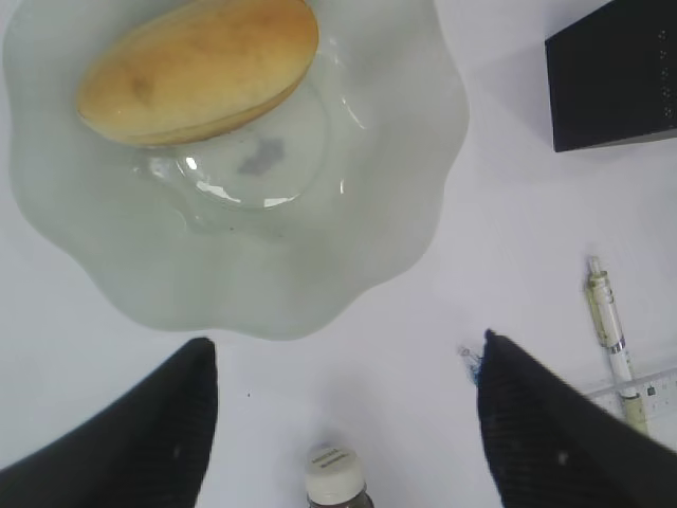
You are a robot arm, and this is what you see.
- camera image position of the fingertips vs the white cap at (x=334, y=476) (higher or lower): higher
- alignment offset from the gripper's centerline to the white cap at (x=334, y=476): left by 0.01 metres, then down by 0.15 metres
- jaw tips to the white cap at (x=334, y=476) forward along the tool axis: 0.11 metres
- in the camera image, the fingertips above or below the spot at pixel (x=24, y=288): below
